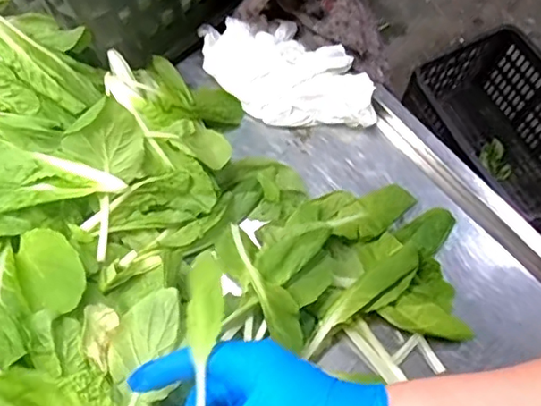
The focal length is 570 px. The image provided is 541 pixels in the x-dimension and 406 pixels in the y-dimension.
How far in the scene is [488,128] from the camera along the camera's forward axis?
5.231ft

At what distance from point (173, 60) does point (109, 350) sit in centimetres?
36.8

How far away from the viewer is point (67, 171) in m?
0.55

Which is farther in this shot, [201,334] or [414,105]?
[414,105]

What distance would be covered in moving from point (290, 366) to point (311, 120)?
369 millimetres

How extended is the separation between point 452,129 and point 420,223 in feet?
2.55

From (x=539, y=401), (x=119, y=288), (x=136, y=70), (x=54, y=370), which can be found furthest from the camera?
(x=136, y=70)

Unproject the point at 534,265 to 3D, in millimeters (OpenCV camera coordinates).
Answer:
(286, 67, 617)

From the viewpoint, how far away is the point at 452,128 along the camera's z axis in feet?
4.33

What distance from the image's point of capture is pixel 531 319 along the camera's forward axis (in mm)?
591

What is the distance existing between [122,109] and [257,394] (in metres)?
0.32

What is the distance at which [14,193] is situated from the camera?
0.54 metres

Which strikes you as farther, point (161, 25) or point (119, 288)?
point (161, 25)

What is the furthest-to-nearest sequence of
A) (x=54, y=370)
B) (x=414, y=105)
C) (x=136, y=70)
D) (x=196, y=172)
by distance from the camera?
(x=414, y=105) > (x=136, y=70) > (x=196, y=172) > (x=54, y=370)

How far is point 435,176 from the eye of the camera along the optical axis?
0.66 metres

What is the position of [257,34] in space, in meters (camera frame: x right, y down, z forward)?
(-0.015, -0.202, 0.682)

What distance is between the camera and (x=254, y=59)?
2.204 feet

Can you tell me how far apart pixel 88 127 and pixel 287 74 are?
248 mm

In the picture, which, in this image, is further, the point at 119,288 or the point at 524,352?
the point at 524,352

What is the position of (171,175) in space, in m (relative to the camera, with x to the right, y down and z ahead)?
(-0.101, -0.028, 0.579)

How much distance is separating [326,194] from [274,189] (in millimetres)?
58

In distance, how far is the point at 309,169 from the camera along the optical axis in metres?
0.66

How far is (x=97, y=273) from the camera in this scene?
20.33 inches
